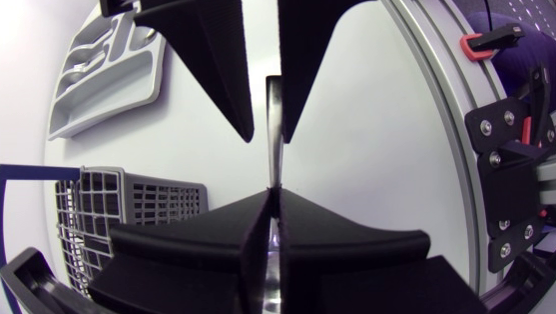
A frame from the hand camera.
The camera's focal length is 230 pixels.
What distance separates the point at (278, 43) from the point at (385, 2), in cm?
Roughly 15.1 cm.

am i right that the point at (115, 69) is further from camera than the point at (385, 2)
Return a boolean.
true

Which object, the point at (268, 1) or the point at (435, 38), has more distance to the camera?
The farther one is the point at (268, 1).

